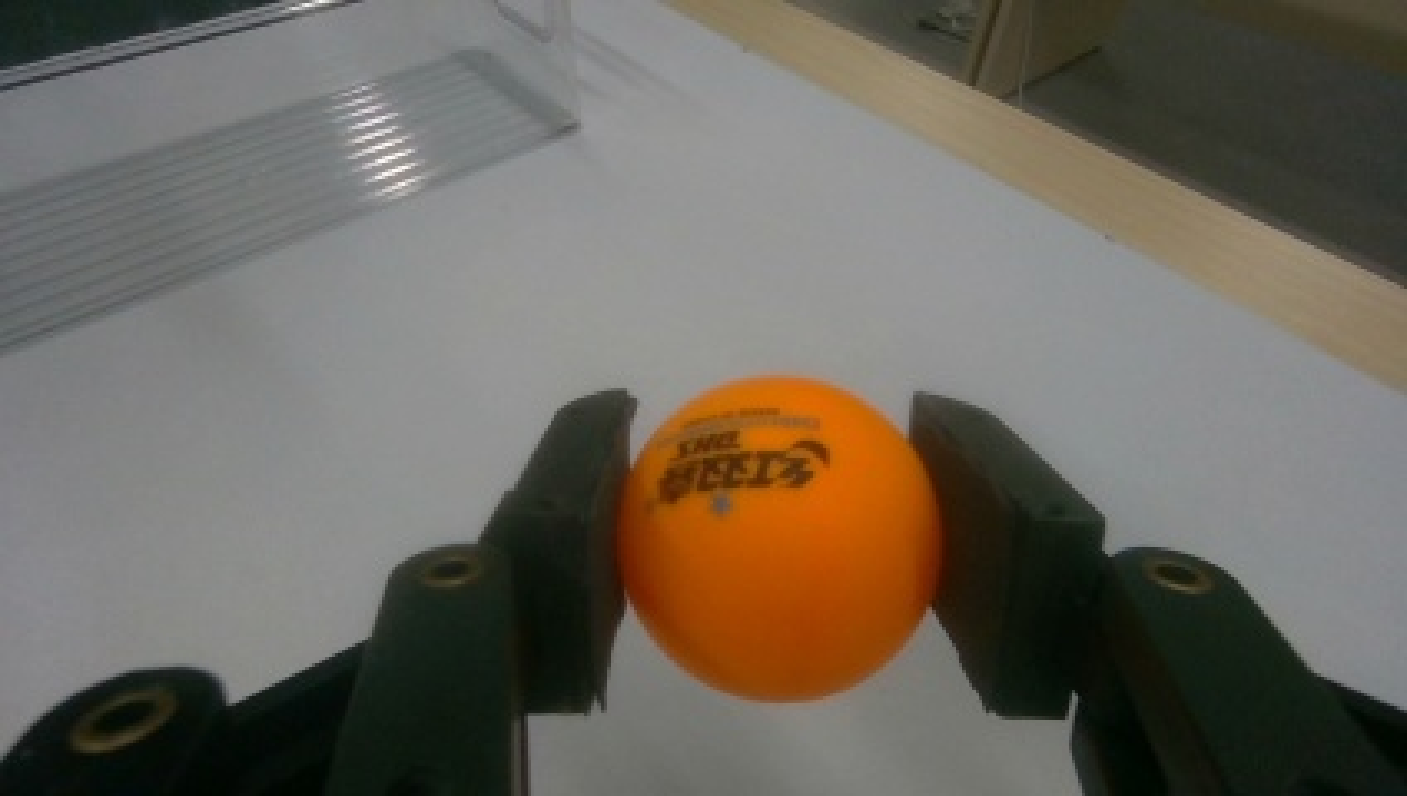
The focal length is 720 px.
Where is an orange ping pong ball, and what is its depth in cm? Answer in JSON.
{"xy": [778, 535], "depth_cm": 7.0}
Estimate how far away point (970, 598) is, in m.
0.077
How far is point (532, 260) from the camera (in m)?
0.257
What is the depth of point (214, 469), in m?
0.198
